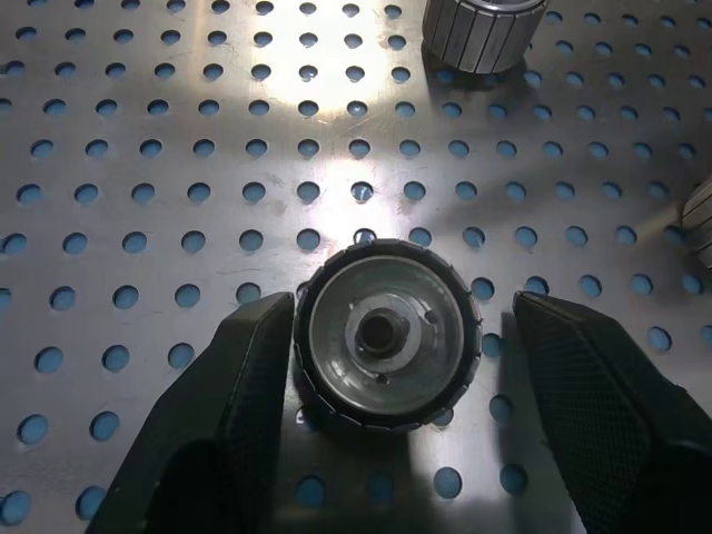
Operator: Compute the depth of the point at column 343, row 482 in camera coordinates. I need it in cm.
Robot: About 9.4 centimetres.
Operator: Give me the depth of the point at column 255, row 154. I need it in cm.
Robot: About 12.7 centimetres.
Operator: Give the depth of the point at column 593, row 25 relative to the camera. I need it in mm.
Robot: About 158 millimetres.
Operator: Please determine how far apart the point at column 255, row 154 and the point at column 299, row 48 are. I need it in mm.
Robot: About 46 millimetres.
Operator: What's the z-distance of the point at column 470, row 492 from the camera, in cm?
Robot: About 9.4 centimetres.
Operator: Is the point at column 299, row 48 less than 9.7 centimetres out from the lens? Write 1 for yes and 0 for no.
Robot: 0
